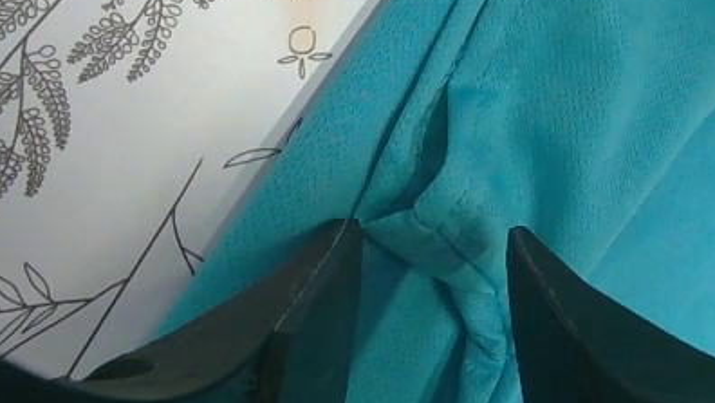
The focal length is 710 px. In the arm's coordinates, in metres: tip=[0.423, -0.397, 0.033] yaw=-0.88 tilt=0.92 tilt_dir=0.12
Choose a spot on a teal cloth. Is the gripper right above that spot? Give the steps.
Teal cloth: at (658, 64)
Where the gripper would land: (422, 236)
Offset right in the image ≈ 0.064 m
Offset up in the image ≈ 0.037 m
Image right, in the arm's axes = (cos(yaw), sin(yaw)) = (cos(-0.88), sin(-0.88)) = (0.637, -0.771)
Image up, in the arm's axes = (-sin(yaw), cos(yaw)) = (0.771, 0.637)
Move = offset right × image right + offset up × image up = 0.064 × (0.637, -0.771) + 0.037 × (0.771, 0.637) = (0.069, -0.026) m
New position = tip + move = (0.423, -0.397) + (0.069, -0.026) = (0.492, -0.423) m
Length of the move = √(0.069² + (-0.026)²) = 0.074 m
Lined up (within 0.02 m)? 0.074 ≥ 0.02, so no
